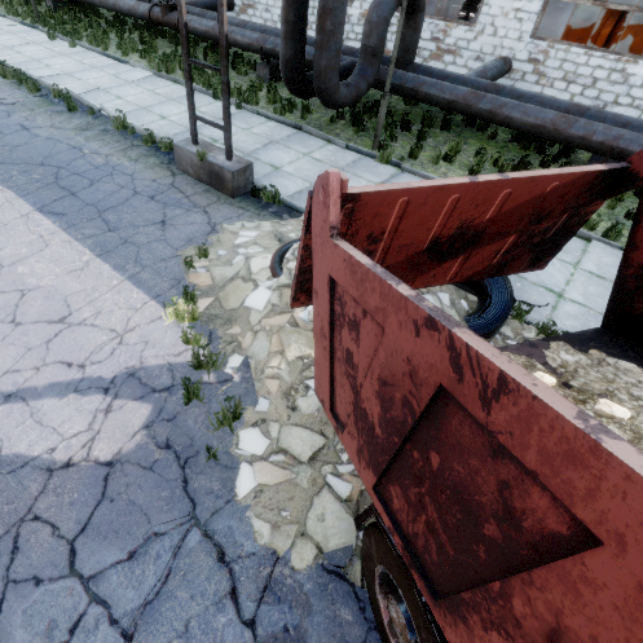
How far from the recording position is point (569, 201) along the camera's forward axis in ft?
13.0

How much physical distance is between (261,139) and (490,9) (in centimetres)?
835

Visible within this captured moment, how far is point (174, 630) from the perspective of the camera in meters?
3.45

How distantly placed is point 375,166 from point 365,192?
7068mm

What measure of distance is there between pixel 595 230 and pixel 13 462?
10098 millimetres

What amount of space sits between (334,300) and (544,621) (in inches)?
73.9

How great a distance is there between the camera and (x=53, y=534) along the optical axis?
3772mm

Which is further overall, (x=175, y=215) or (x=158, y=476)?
(x=175, y=215)

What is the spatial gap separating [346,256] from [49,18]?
22.6m

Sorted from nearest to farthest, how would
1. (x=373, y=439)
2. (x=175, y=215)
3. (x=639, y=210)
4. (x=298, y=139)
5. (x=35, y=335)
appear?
(x=373, y=439) < (x=639, y=210) < (x=35, y=335) < (x=175, y=215) < (x=298, y=139)

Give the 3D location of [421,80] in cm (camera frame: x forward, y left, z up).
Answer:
(1032, -248, 610)

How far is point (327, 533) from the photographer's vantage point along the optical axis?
406 cm

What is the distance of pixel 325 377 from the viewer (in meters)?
3.21

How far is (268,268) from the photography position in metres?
5.80

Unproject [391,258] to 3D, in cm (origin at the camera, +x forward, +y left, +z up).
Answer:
(388, -63, 60)

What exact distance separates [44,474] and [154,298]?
8.73 feet

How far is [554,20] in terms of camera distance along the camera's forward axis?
544 inches

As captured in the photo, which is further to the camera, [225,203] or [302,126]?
[302,126]

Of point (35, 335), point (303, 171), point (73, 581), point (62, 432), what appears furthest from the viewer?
point (303, 171)

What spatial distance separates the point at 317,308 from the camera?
3110 mm

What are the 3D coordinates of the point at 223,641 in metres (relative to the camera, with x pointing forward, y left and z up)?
(3.42, 0.80, -2.54)

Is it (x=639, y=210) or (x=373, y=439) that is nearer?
(x=373, y=439)

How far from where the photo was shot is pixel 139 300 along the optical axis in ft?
19.2
